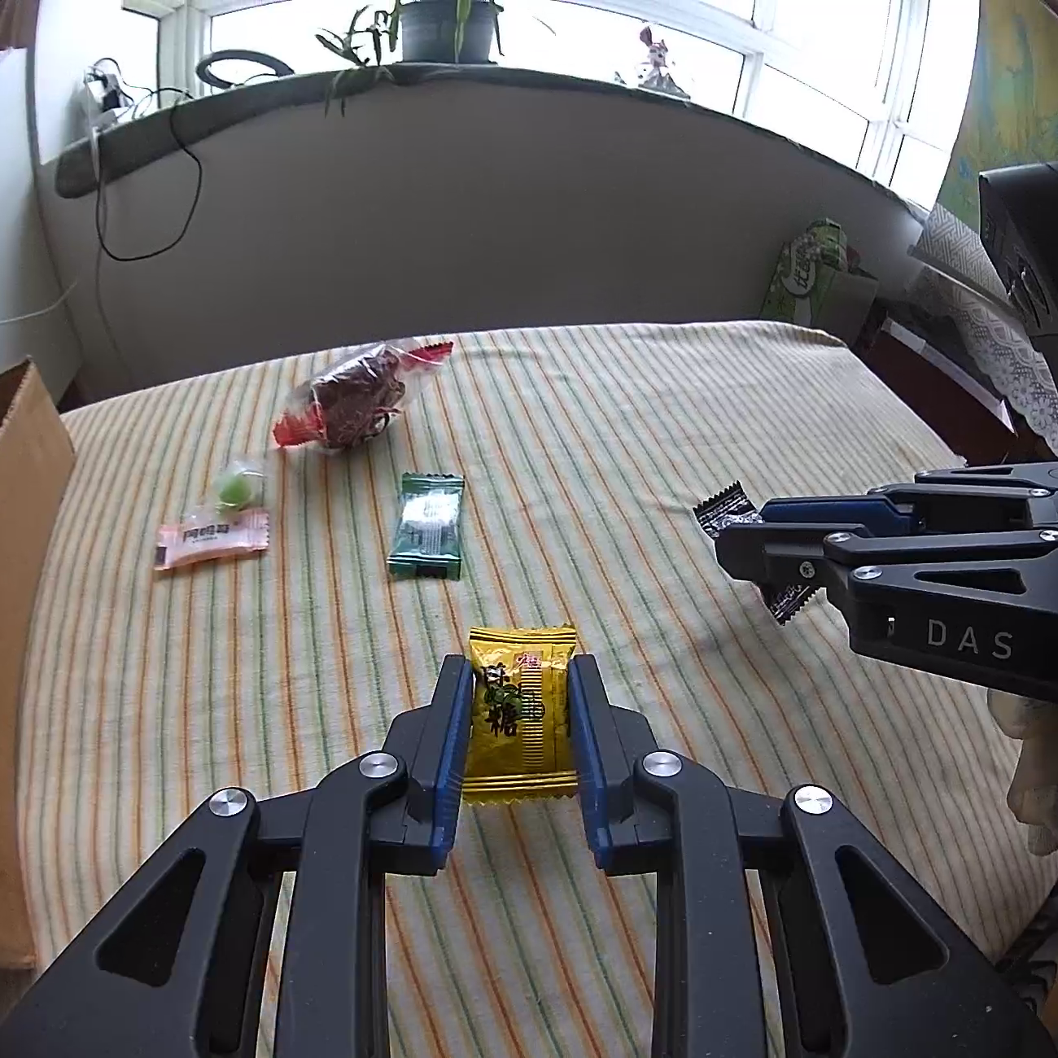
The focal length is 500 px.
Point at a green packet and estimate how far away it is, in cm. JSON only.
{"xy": [427, 541], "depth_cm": 17.5}
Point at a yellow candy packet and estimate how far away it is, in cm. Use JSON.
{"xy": [518, 754], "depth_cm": 11.0}
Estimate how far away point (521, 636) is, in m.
0.128
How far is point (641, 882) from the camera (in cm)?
11.0
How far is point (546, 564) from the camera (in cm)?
17.9
